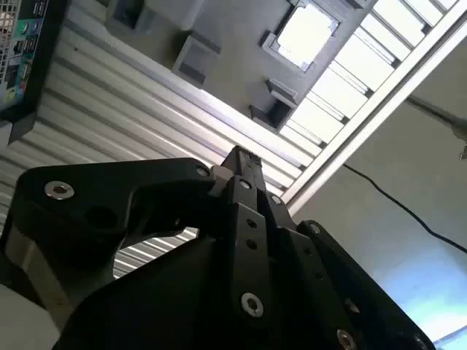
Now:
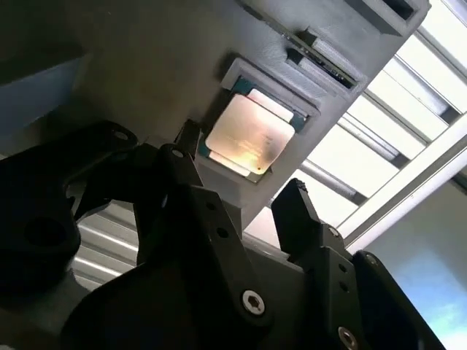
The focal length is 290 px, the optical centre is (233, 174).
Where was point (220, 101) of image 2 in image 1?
[286, 15]
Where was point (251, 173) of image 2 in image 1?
[302, 63]
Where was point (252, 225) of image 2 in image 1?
[297, 113]
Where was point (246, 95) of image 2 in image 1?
[304, 8]
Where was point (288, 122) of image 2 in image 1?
[327, 26]
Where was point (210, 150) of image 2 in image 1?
[279, 46]
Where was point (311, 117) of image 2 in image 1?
[341, 23]
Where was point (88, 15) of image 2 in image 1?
out of view
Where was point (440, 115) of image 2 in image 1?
[419, 28]
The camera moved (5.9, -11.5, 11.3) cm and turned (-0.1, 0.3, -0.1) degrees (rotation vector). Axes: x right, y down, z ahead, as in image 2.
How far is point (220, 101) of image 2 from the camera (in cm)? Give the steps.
Match in image 1: (286, 15)
Lens distortion: small
Corrected for the turn = (286, 15) rotated by (0.1, -0.3, 0.1) degrees = (285, 15)
Parallax in y = 15 - 101 = -86 px
Pixels from centre = 15 - 174 = -159 px
Depth = (focal length * move down - pixels from centre * move ahead) / parallax = (290 * (-11.5) - (-159) * 11.3) / (-86) = (-3335 - (-1796.7)) / (-86) = -1538.3 / (-86) = 17.9 cm
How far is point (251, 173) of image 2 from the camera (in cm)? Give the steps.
Match in image 1: (302, 63)
Lens distortion: small
Corrected for the turn = (302, 63) rotated by (0.1, -0.3, 0.1) degrees = (301, 63)
Parallax in y = 63 - 173 = -110 px
Pixels from centre = 63 - 174 = -111 px
Depth = (focal length * move down - pixels from centre * move ahead) / parallax = (290 * (-11.5) - (-111) * 11.3) / (-110) = (-3335 - (-1254.3)) / (-110) = -2080.7 / (-110) = 18.9 cm
